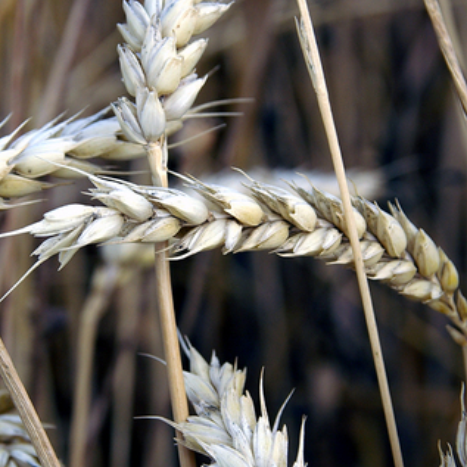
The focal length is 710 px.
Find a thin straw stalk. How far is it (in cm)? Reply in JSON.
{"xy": [460, 84], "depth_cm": 15.4}
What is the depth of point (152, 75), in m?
0.130
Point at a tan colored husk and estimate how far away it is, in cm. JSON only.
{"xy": [260, 233], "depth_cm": 13.4}
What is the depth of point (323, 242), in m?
0.135
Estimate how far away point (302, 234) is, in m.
0.137
